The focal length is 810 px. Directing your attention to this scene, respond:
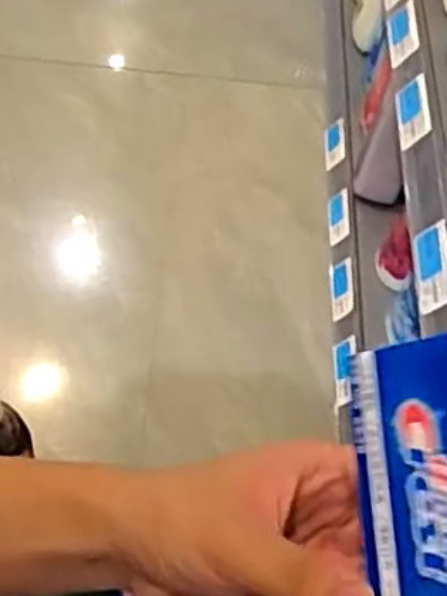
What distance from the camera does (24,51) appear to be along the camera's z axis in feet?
4.49

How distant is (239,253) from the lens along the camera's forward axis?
1183mm

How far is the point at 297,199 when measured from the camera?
3.971ft

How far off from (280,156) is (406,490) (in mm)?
975

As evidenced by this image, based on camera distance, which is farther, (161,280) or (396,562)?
(161,280)

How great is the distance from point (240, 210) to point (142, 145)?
8.08 inches

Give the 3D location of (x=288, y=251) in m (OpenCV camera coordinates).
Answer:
(0.090, -0.070, 1.178)

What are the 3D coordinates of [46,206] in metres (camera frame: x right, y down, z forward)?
(-0.268, -0.138, 1.192)

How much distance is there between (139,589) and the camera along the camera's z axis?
0.39 meters

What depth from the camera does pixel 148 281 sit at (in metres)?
1.17

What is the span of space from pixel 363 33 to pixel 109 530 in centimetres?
105.3

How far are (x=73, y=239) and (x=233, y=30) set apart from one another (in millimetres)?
580

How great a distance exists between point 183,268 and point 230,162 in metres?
0.19

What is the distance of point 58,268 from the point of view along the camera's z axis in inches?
45.71

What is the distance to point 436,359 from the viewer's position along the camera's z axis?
0.32 metres

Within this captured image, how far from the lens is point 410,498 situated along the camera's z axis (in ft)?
1.02

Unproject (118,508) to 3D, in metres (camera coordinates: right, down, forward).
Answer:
(-0.048, 0.092, 0.375)

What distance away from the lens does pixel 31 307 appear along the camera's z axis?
1143mm

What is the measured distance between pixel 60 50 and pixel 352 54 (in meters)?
0.50
